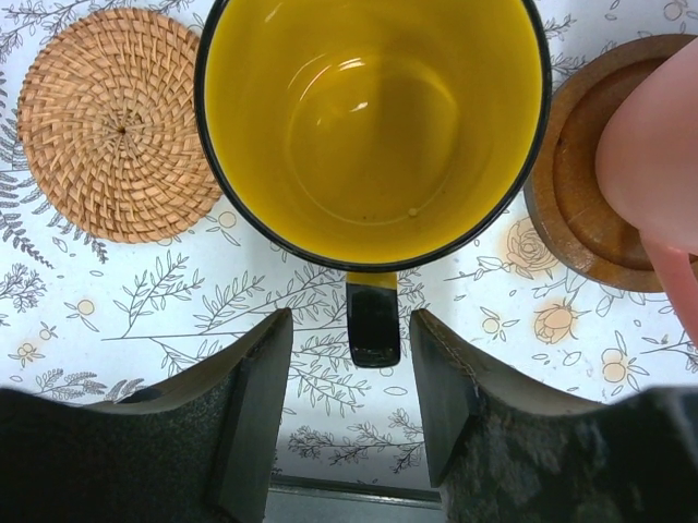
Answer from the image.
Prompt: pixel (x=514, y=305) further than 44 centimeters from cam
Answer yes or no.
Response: No.

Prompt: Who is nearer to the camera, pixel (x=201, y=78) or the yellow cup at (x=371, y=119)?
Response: I'd say pixel (x=201, y=78).

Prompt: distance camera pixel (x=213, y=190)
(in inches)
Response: Estimated at 7.9 inches.

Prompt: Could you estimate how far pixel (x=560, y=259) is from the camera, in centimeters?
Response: It's roughly 19.6 centimeters from the lens.

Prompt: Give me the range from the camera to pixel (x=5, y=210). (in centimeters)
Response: Pixel (x=5, y=210) sits about 21.2 centimeters away.

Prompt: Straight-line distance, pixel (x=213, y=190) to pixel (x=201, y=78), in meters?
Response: I'd say 0.099 meters.

